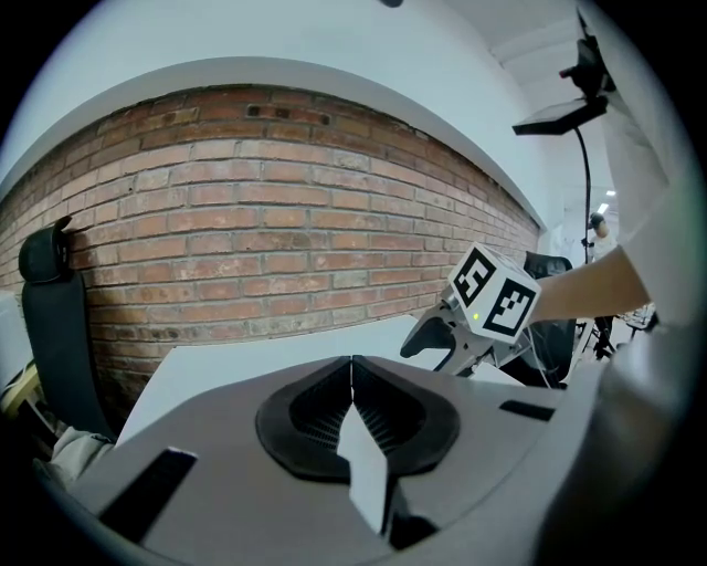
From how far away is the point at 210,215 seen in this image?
316mm

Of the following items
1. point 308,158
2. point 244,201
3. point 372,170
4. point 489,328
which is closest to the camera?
point 489,328

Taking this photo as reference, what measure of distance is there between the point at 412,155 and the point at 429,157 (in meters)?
0.09

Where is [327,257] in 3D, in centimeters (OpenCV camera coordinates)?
(-6.7, -6.6, 46.5)

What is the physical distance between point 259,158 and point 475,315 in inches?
20.38

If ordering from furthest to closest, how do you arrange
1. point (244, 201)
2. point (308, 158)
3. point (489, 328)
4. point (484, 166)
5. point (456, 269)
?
point (484, 166) > point (308, 158) > point (244, 201) > point (456, 269) > point (489, 328)

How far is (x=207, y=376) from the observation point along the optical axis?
0.888 feet

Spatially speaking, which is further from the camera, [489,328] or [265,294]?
[265,294]

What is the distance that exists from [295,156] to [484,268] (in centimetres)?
47.0

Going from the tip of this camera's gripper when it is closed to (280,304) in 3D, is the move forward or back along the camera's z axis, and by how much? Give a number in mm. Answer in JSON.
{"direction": "forward", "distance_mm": 330}

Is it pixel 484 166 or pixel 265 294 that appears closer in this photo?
pixel 265 294

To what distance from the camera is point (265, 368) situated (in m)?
0.33

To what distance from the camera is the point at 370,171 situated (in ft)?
1.49

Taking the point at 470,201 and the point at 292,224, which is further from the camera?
the point at 470,201

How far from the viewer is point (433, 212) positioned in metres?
0.59

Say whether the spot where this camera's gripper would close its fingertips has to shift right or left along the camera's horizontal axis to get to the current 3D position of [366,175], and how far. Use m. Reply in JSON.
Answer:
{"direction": "right", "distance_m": 0.037}

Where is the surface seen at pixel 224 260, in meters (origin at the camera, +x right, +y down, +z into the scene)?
(-0.314, -0.050, 0.356)

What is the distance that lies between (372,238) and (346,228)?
0.09 m

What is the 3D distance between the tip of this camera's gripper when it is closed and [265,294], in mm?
389

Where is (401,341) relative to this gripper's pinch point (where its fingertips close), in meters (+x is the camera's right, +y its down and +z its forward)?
(0.145, 0.132, 0.372)

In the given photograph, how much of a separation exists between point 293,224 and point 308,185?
0.11m

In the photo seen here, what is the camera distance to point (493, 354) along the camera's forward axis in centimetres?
13.8

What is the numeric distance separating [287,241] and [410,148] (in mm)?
531

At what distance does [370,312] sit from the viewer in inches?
22.43

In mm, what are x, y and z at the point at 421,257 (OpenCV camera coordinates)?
(270, -91, 613)

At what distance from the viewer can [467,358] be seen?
0.14m

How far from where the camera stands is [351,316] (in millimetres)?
542
